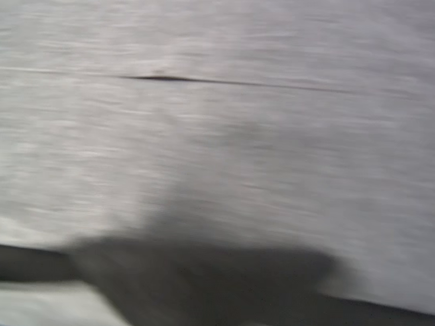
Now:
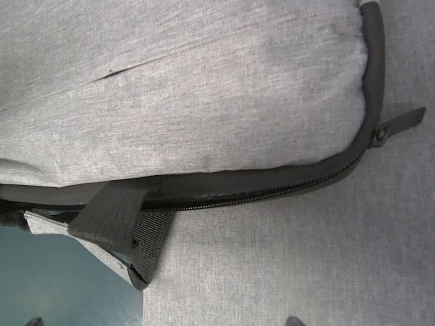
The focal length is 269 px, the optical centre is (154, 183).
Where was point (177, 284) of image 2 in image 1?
out of view
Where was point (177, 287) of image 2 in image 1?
out of view
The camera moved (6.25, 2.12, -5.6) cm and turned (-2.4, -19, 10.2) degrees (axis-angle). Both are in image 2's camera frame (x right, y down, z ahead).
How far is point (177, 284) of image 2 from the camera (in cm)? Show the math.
Same point in image 1: out of view, so can't triangulate
Estimated depth ≈ 18.5 cm
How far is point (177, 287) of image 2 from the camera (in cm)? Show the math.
Same point in image 1: out of view, so can't triangulate
Estimated depth ≈ 18.5 cm
